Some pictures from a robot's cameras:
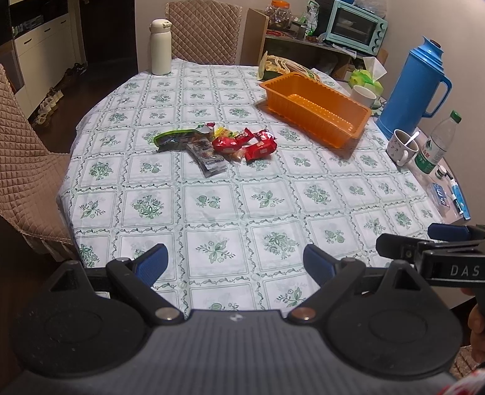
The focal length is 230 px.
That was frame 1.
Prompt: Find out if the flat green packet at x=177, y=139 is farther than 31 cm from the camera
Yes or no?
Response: yes

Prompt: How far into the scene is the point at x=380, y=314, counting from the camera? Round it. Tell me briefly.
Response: Around 5 cm.

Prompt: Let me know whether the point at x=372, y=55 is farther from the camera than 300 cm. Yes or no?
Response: no

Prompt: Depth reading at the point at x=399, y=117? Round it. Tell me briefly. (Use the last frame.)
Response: Roughly 55 cm from the viewpoint.

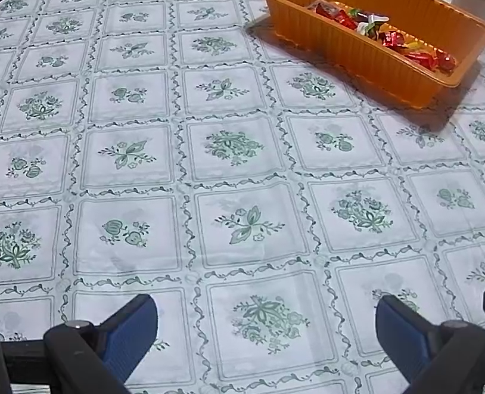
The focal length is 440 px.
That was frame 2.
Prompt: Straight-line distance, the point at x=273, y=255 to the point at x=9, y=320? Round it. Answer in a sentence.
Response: That's roughly 21 cm.

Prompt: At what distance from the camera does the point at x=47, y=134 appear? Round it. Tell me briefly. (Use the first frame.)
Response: Close to 143 cm.

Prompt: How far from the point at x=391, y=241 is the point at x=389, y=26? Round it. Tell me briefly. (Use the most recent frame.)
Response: Around 38 cm, point to point.

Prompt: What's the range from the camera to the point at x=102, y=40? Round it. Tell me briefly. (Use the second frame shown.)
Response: About 52 cm.

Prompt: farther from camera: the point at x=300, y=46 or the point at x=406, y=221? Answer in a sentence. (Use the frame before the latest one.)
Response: The point at x=300, y=46 is deeper.

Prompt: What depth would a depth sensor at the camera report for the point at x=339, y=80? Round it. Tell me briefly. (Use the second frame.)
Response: 50 cm from the camera.

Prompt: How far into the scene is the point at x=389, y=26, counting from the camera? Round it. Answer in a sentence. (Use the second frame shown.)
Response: The depth is 59 cm.

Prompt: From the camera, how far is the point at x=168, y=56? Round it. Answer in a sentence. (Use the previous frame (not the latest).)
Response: The camera is 62 cm from the point at x=168, y=56.

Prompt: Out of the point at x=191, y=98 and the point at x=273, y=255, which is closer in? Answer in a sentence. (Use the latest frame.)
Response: The point at x=273, y=255 is the nearer one.

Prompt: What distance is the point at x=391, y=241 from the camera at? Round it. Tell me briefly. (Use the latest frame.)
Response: Approximately 36 cm.

